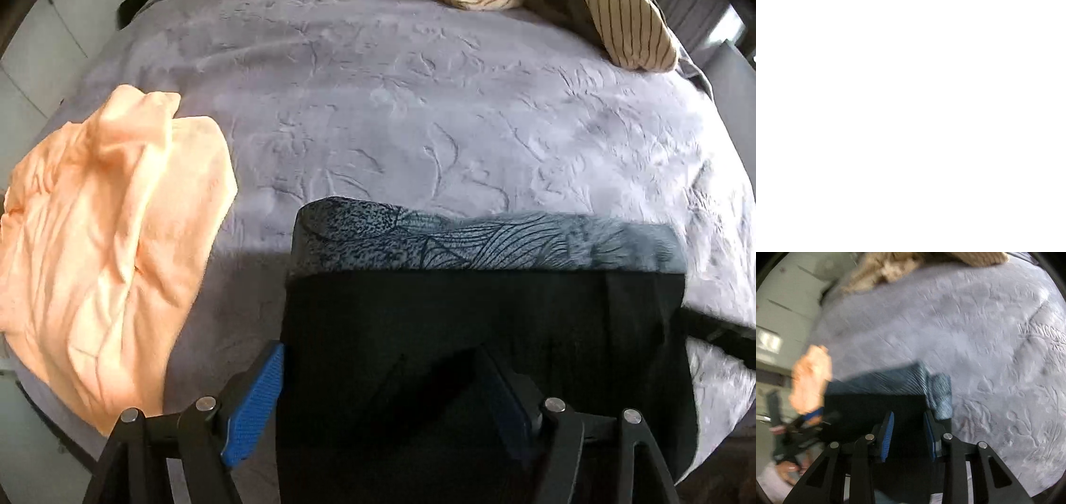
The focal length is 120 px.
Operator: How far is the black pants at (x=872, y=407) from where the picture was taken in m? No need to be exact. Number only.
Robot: 0.17
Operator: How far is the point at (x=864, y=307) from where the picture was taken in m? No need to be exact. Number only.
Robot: 0.31
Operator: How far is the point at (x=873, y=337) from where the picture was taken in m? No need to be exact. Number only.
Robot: 0.27
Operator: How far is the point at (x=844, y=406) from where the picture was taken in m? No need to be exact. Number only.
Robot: 0.20
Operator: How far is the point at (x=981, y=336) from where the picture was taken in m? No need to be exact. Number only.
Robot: 0.17
